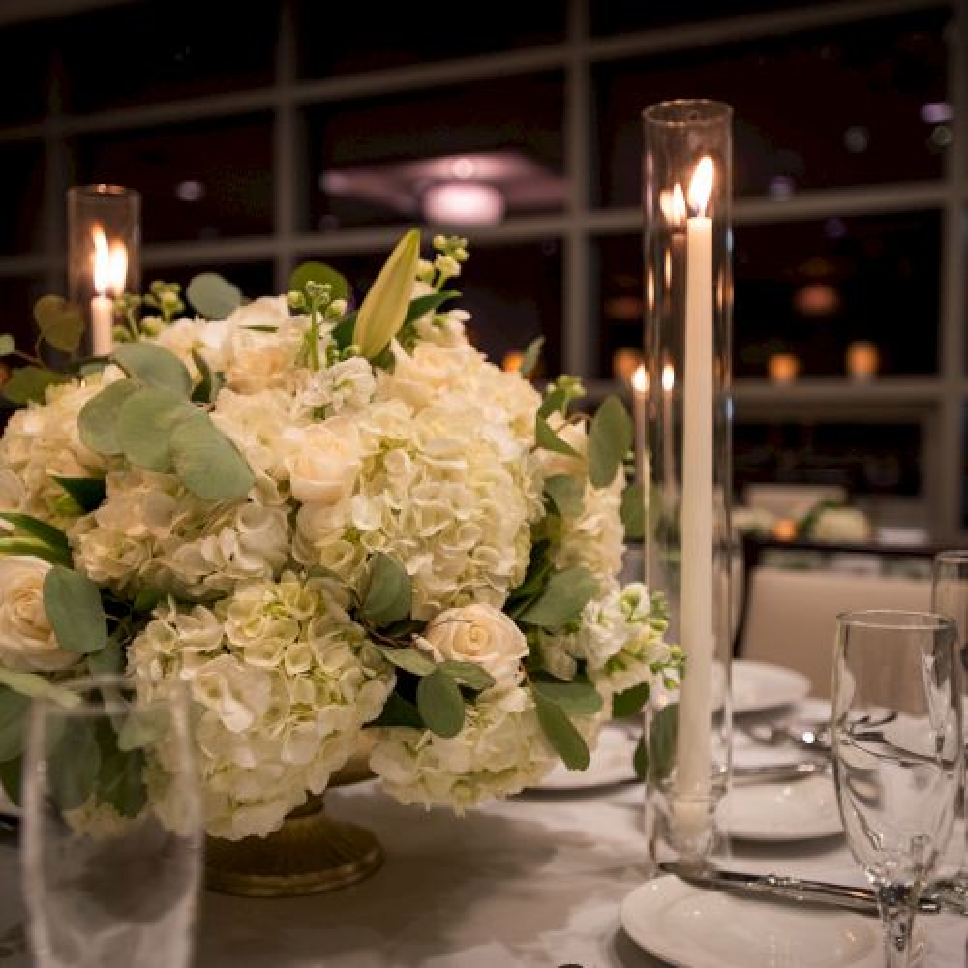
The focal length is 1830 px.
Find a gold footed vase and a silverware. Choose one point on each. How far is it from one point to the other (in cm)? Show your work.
Gold footed vase: pixel (297, 852), depth ≈ 107.7 cm
Silverware: pixel (794, 889), depth ≈ 101.0 cm
Difference in the image plane ≈ 28.1 cm
Depth difference = 107.7 - 101.0 = 6.7 cm
Straight-line distance = √(difference in the image plane² + depth difference²) = √(28.1² + 6.7²) = 28.9 cm
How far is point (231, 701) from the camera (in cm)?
93.2
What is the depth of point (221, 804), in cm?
96.1
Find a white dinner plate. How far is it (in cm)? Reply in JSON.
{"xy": [783, 810], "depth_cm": 120.4}
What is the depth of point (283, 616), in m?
0.95
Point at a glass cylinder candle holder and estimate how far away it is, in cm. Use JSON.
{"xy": [690, 467], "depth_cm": 110.5}
